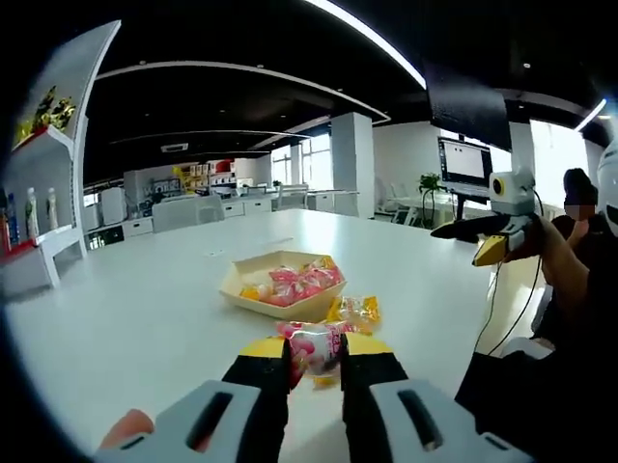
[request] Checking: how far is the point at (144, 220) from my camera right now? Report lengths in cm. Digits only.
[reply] 164.4
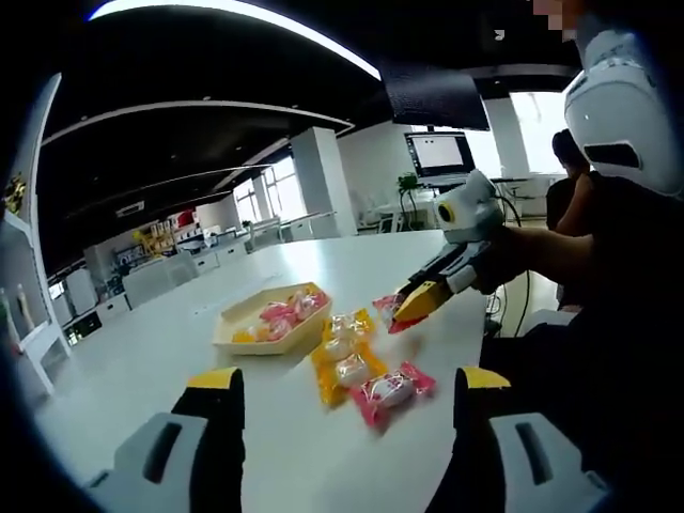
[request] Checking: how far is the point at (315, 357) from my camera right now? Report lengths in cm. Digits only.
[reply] 23.2
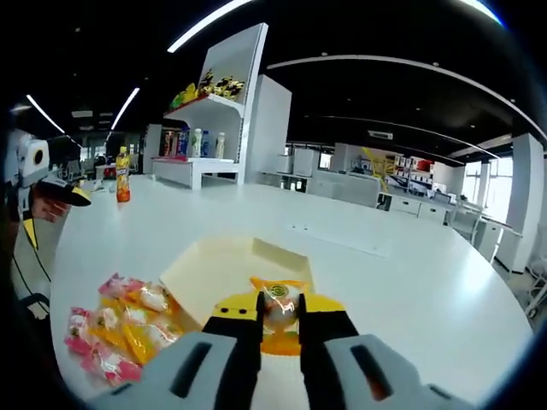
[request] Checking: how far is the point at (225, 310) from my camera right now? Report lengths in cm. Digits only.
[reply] 7.7
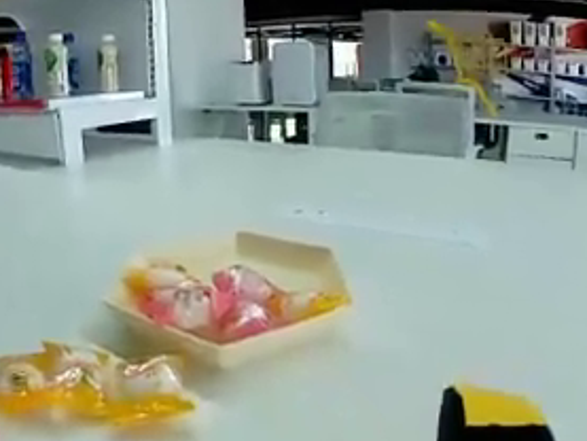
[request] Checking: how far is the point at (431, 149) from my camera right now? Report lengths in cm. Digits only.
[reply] 119.4
